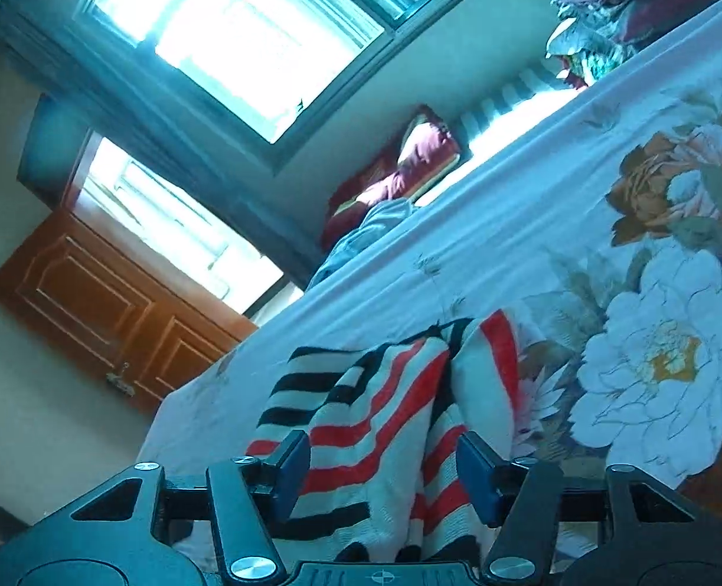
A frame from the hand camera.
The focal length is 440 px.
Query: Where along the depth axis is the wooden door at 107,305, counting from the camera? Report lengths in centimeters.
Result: 234cm
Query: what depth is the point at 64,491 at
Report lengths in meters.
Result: 1.77m
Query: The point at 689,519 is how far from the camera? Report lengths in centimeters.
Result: 5cm
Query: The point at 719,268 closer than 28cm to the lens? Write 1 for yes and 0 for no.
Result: 1
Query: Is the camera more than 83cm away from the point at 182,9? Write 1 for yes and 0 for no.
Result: 1
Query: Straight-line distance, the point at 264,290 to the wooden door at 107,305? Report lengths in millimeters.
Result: 1413mm
